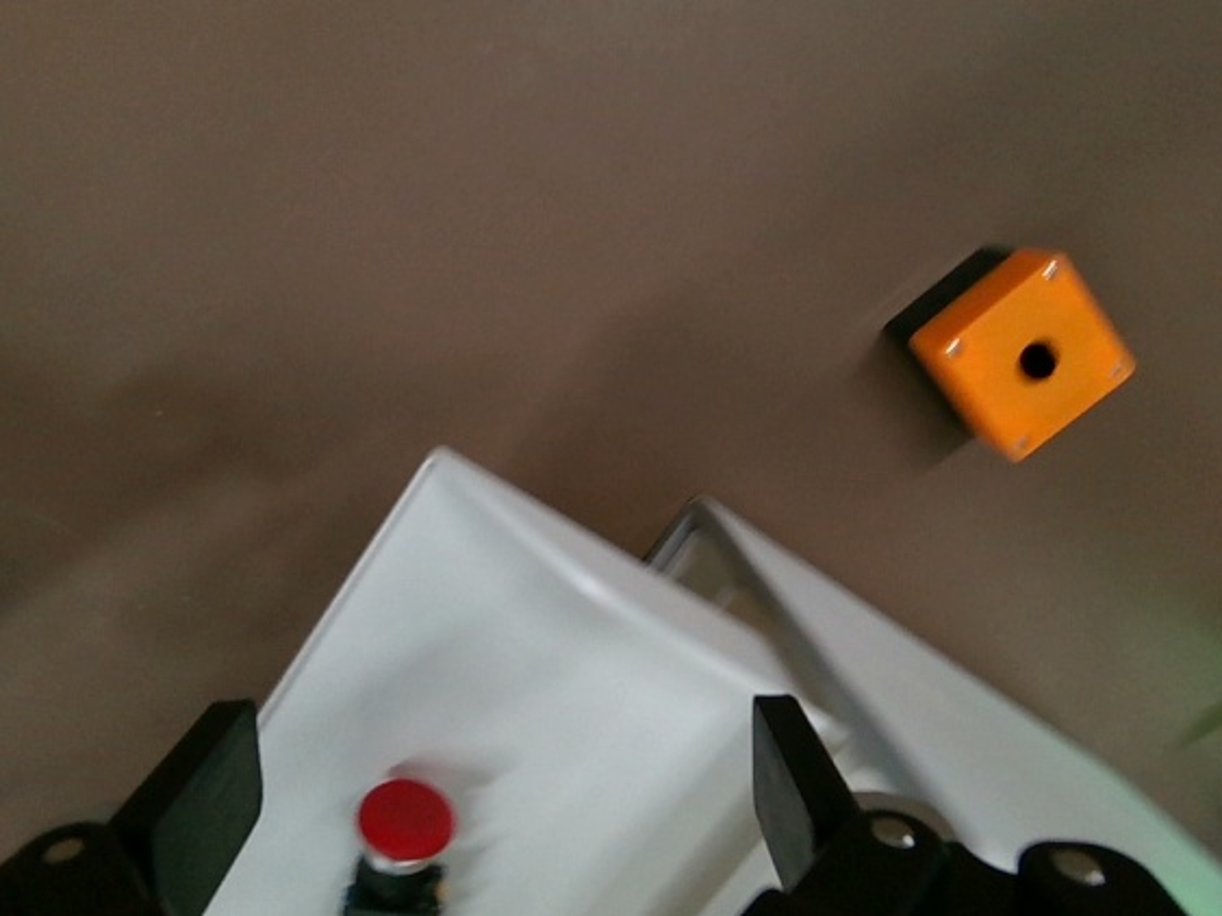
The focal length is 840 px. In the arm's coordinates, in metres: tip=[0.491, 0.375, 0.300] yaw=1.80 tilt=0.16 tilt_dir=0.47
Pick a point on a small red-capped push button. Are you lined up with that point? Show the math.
Small red-capped push button: pixel (404, 815)
Where the gripper would land: (513, 366)
Error right in the picture ≈ -0.046 m
Error up in the picture ≈ -0.139 m
Picture right, in the arm's axes = (cos(yaw), sin(yaw)) = (cos(1.80), sin(1.80)) = (-0.227, 0.974)
Picture up, in the arm's axes = (-sin(yaw), cos(yaw)) = (-0.974, -0.227)
Move = error right × picture right + error up × picture up = -0.046 × (-0.227, 0.974) + (-0.139) × (-0.974, -0.227) = (0.146, -0.013) m
New position = tip + move = (0.491, 0.375) + (0.146, -0.013) = (0.637, 0.362) m
Distance to move = √(0.146² + (-0.013)²) = 0.147 m
Lined up (within 0.02 m)? 0.147 ≥ 0.02, so no
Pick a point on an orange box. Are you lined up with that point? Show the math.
Orange box: pixel (1021, 352)
Where the gripper would land: (513, 366)
Error right in the picture ≈ 0.253 m
Error up in the picture ≈ 0.014 m
Picture right, in the arm's axes = (cos(yaw), sin(yaw)) = (cos(1.80), sin(1.80)) = (-0.227, 0.974)
Picture up, in the arm's axes = (-sin(yaw), cos(yaw)) = (-0.974, -0.227)
Move = error right × picture right + error up × picture up = 0.253 × (-0.227, 0.974) + 0.014 × (-0.974, -0.227) = (-0.071, 0.243) m
New position = tip + move = (0.491, 0.375) + (-0.071, 0.243) = (0.420, 0.618) m
Distance to move = √((-0.071)² + 0.243²) = 0.253 m
Lined up (within 0.02 m)? 0.253 ≥ 0.02, so no
